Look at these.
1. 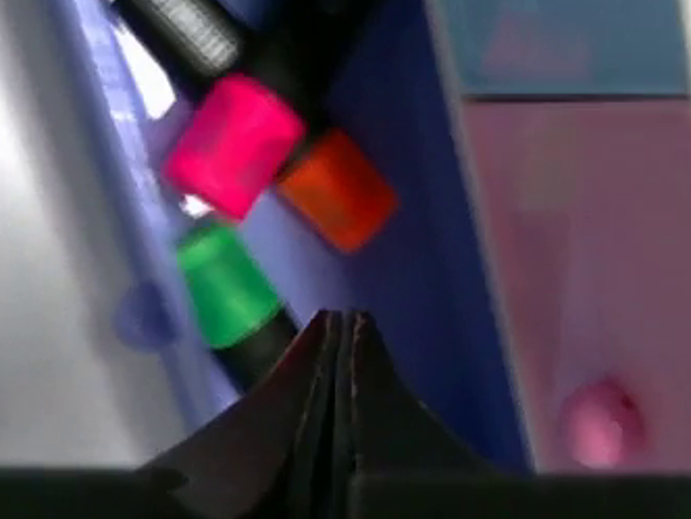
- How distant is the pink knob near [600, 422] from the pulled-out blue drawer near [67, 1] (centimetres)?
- 14.6 cm
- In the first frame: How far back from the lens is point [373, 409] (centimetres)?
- 9.7 cm
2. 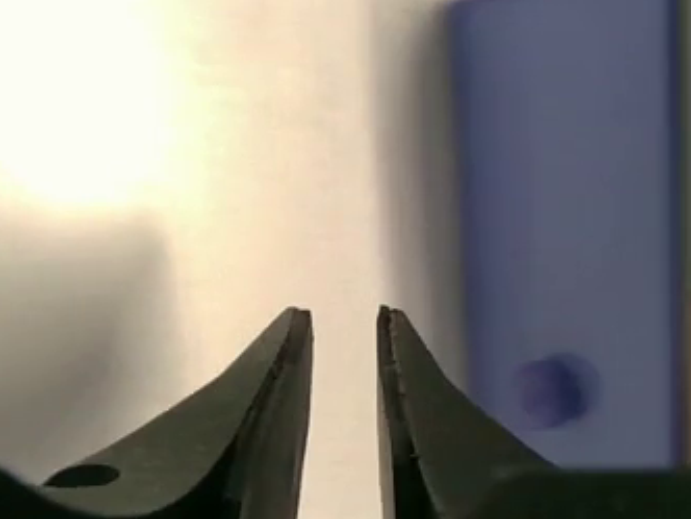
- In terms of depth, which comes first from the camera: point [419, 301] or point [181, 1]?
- point [181, 1]
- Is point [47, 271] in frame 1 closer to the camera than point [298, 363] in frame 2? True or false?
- false
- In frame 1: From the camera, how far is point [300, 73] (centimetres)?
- 24.3 cm
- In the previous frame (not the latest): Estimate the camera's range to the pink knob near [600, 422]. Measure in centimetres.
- 18.0 cm
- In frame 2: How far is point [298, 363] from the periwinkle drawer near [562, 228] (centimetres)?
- 10.8 cm
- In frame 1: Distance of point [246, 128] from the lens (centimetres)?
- 23.1 cm
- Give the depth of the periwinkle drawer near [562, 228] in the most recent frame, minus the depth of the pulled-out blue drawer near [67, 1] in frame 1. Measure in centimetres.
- 4.0 cm
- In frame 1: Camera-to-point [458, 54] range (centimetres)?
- 19.0 cm
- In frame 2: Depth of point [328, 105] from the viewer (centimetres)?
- 22.0 cm
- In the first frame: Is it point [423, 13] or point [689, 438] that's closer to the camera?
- point [689, 438]
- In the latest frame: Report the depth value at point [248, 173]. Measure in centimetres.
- 21.1 cm
